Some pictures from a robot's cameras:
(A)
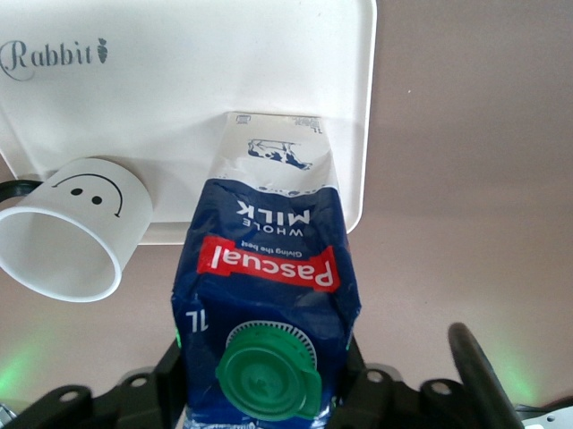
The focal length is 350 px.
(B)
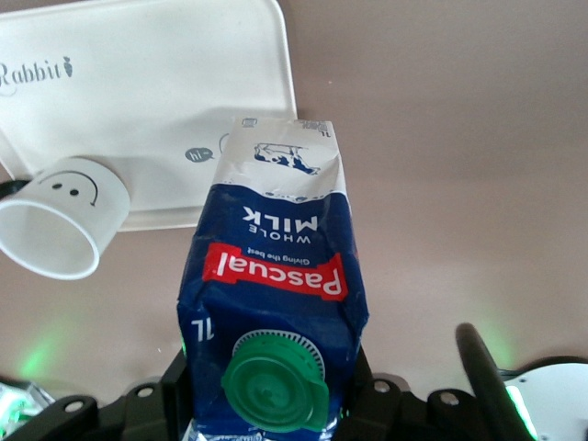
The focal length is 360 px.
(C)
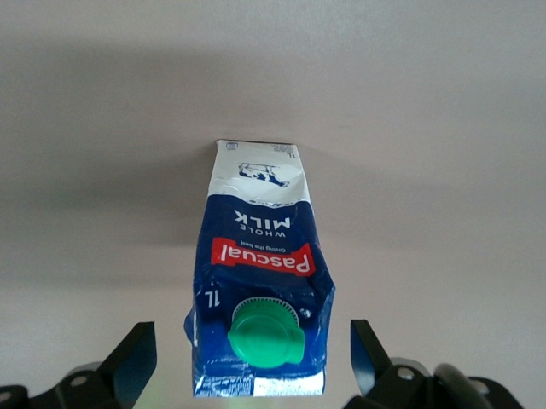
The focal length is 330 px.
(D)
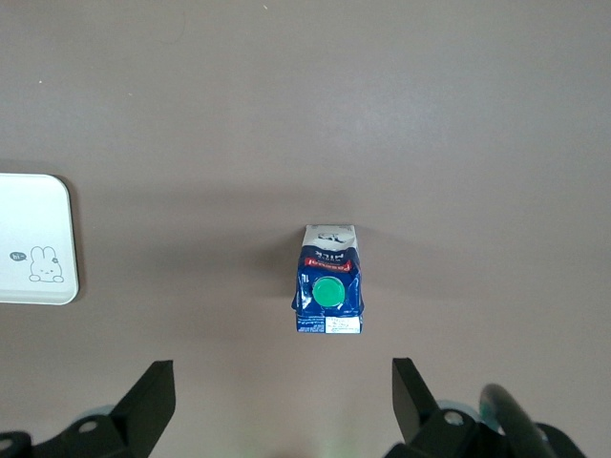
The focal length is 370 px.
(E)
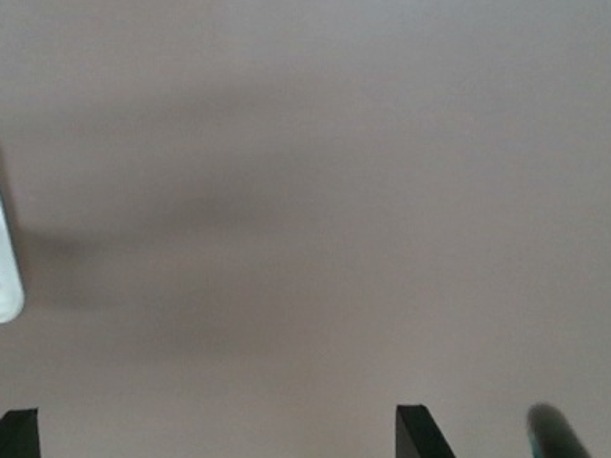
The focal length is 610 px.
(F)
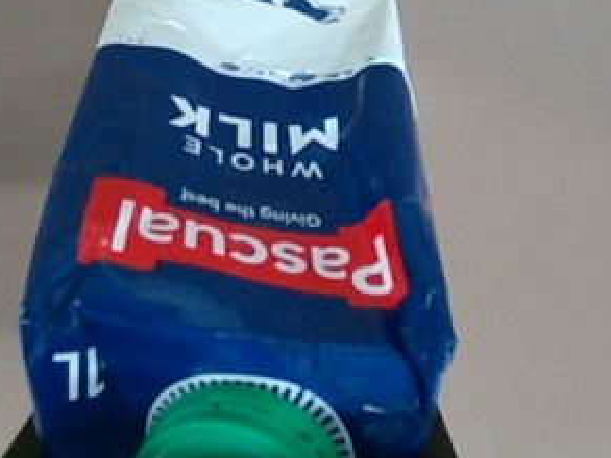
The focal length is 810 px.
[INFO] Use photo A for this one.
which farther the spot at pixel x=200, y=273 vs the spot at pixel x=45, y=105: The spot at pixel x=45, y=105
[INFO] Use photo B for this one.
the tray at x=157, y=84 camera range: 31.0cm
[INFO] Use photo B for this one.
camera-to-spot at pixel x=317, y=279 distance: 12.6cm
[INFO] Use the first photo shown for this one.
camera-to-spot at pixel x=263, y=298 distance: 11.0cm
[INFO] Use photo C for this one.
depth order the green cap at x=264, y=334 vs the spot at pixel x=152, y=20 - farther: The spot at pixel x=152, y=20
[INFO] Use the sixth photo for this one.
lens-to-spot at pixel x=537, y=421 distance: 52.0cm
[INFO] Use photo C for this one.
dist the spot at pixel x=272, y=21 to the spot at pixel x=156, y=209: 20.5cm
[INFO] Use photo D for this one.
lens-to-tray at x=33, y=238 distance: 60.7cm
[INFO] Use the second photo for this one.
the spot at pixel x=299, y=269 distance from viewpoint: 13.0cm
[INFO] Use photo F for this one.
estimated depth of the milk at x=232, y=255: 12.3cm
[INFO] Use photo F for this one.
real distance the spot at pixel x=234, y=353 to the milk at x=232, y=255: 1.7cm
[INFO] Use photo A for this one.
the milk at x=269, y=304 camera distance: 10.8cm
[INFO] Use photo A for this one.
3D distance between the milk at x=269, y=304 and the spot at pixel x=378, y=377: 4.3cm
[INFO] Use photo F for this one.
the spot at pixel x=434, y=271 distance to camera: 12.4cm
